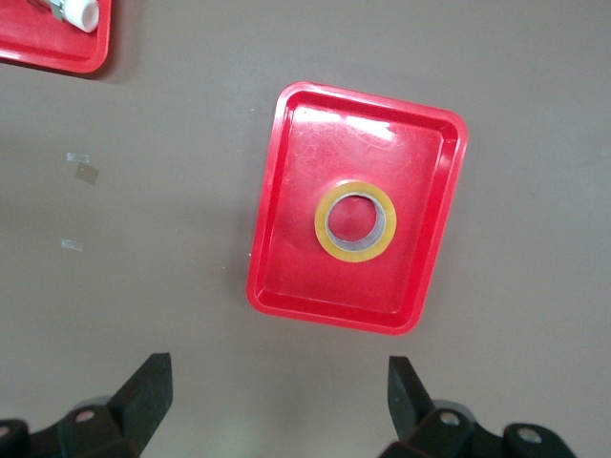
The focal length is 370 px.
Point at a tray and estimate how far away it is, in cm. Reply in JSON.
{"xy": [336, 137], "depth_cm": 52.4}
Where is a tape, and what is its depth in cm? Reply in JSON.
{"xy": [359, 250], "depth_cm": 52.6}
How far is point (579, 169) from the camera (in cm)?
53.7
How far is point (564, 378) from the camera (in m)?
0.61
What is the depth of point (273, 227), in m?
0.55
